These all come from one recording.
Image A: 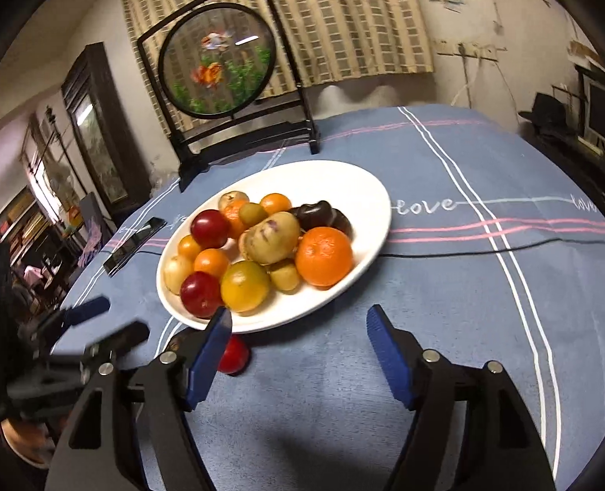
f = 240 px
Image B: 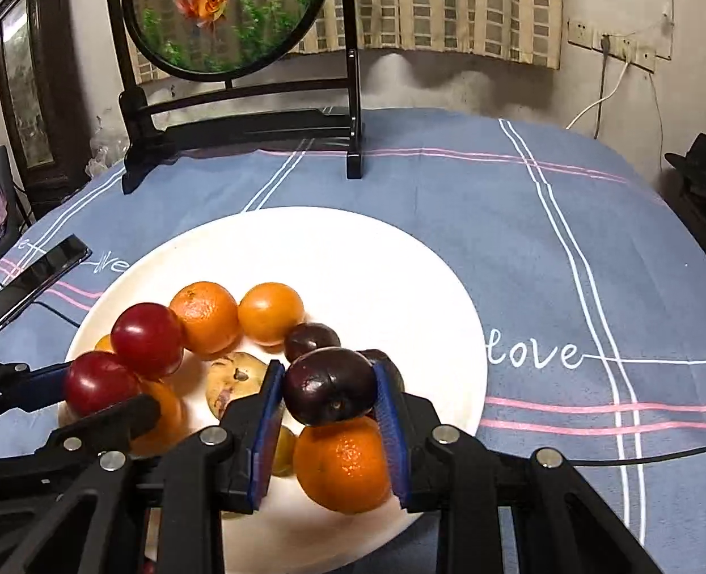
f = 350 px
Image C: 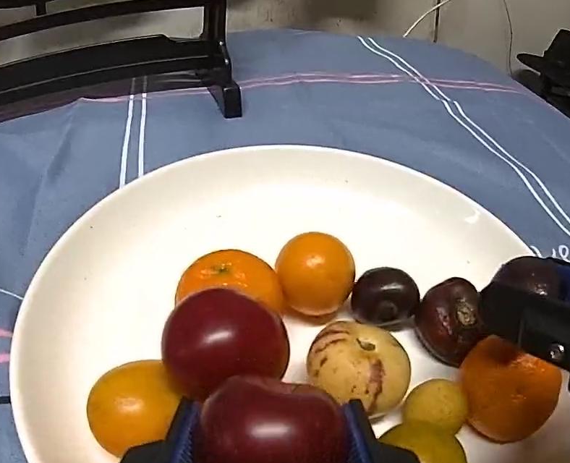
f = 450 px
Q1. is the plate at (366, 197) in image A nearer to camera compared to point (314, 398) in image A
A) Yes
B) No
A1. B

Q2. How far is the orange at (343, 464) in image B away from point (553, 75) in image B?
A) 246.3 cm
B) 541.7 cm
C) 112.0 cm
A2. C

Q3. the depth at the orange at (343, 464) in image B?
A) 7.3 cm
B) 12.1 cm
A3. B

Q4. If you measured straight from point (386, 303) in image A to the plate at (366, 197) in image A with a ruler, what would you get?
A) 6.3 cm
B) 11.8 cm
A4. B

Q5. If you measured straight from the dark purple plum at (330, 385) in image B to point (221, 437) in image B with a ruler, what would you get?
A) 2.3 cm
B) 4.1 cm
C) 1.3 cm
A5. B

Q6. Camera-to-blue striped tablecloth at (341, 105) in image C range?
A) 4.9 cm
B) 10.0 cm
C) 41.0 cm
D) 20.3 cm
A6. C

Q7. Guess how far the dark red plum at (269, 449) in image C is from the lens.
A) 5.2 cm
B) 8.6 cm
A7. B

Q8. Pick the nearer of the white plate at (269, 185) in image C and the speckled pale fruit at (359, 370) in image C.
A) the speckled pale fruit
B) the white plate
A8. A

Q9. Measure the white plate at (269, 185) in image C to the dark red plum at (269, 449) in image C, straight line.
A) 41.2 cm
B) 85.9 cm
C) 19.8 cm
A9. C

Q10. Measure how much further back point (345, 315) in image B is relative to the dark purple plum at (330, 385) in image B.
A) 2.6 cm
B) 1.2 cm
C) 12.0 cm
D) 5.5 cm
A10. C

